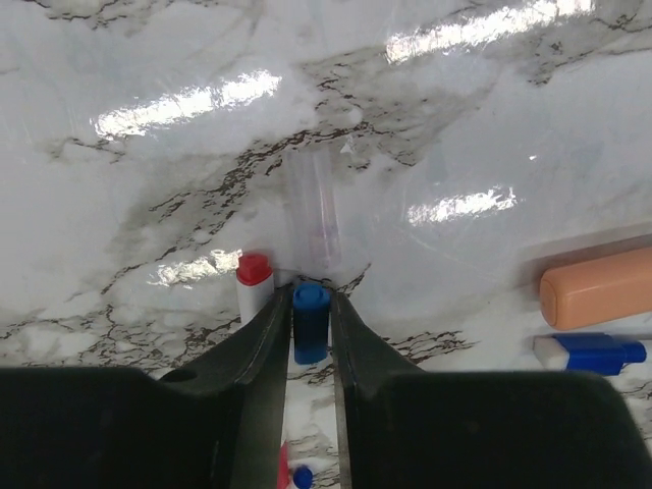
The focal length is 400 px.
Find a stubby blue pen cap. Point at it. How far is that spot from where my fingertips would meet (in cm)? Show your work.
Where the fingertips would meet: pixel (311, 299), depth ≈ 14.9 cm
Stubby blue pen cap: pixel (311, 331), depth ≈ 14.0 cm
Forward = object depth - fingertip depth = 14.0 - 14.9 = -0.9 cm
Right of the fingertips ≈ 0.0 cm
Down from the fingertips ≈ 1.0 cm
Distance = √(forward² + right² + down²) = √((-0.9)² + 0.0² + 1.0²) = 1.3 cm
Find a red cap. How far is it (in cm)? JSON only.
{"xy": [253, 271], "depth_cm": 13.7}
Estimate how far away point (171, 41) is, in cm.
11.4
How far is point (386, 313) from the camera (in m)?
0.156
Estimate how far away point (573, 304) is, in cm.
13.6
